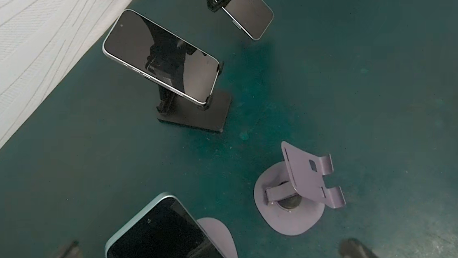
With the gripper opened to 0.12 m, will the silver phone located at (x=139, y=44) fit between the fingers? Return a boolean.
true
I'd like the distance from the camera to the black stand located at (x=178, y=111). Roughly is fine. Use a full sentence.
In this image, the depth of the black stand located at (x=178, y=111) is roughly 45 cm.
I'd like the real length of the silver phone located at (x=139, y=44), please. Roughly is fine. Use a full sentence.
In the real world, the longest dimension of the silver phone located at (x=139, y=44) is about 15 cm.
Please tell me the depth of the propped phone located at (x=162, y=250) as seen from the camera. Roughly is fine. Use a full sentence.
The propped phone located at (x=162, y=250) has a depth from the camera of 24 cm.
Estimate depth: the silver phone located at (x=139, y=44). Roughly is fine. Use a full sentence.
Seen from the camera, the silver phone located at (x=139, y=44) lies at a depth of 35 cm.
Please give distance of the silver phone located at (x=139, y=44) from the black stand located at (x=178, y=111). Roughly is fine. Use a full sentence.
As the crow flies, the silver phone located at (x=139, y=44) to the black stand located at (x=178, y=111) is 13 cm.
